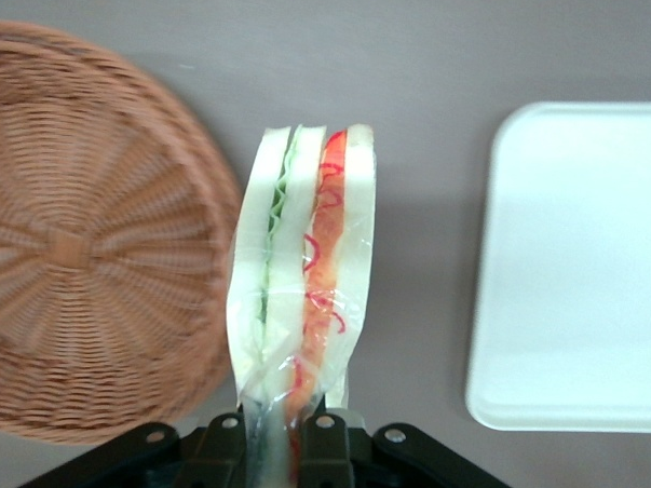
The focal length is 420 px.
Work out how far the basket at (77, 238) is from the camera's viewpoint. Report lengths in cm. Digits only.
31.8

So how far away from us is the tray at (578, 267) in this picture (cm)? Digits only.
33.0

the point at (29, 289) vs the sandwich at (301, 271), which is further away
point at (29, 289)

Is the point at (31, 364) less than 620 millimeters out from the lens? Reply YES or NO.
YES

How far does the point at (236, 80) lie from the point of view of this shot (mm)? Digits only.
302

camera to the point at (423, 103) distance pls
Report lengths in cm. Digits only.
30.5

